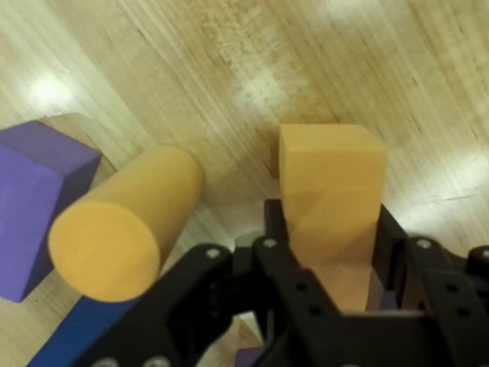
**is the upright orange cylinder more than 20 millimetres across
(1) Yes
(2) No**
1

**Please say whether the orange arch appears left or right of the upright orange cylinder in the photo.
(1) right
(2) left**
1

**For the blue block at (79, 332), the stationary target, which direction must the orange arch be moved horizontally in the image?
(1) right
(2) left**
2

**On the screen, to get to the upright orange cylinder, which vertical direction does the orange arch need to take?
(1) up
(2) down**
2

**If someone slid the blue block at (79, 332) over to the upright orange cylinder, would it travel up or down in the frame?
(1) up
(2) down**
1

